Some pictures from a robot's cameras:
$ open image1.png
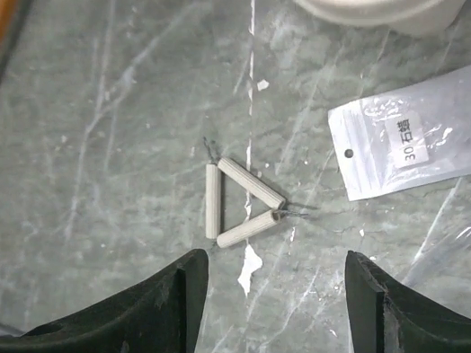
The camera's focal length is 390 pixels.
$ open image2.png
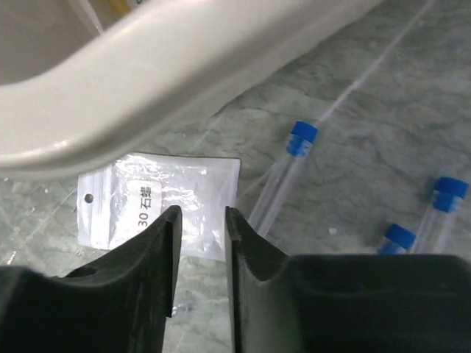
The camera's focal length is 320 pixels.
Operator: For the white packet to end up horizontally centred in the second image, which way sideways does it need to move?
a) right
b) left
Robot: a
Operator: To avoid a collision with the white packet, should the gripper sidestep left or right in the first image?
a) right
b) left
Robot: b
